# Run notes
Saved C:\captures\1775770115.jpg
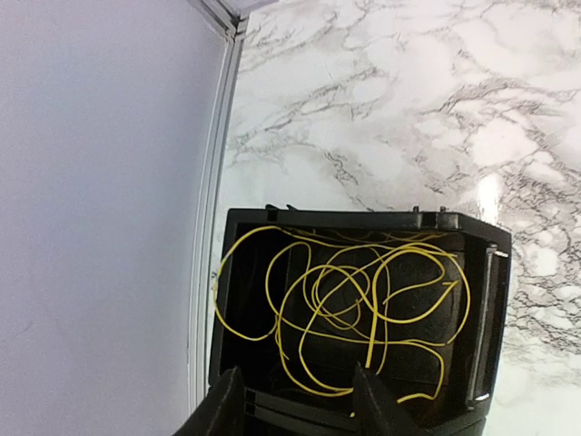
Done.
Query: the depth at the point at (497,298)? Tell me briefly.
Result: Maybe 153 mm.
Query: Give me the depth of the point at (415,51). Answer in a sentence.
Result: That's 245 mm.
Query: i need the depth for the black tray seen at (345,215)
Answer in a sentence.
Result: It's roughly 163 mm from the lens.
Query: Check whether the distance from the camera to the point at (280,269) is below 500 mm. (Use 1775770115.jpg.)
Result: Yes
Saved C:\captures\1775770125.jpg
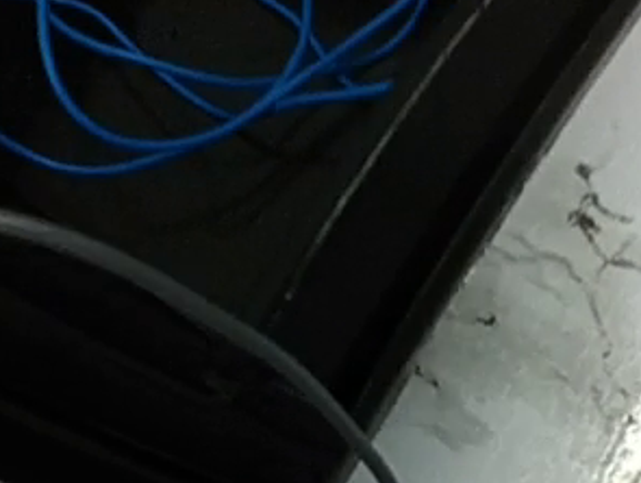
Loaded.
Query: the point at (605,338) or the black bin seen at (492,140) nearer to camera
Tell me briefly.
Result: The black bin seen at (492,140), I think.
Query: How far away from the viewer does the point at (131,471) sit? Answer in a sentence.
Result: It's 84 mm away.
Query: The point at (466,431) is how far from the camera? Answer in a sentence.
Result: It's 129 mm away.
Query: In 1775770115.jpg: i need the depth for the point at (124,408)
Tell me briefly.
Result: Looks like 250 mm.
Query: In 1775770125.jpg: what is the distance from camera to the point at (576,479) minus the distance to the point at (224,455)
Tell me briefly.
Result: by 30 mm
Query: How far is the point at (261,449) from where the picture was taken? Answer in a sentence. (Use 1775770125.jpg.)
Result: I'd say 94 mm.
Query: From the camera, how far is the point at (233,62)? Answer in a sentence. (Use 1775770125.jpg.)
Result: It's about 155 mm away.
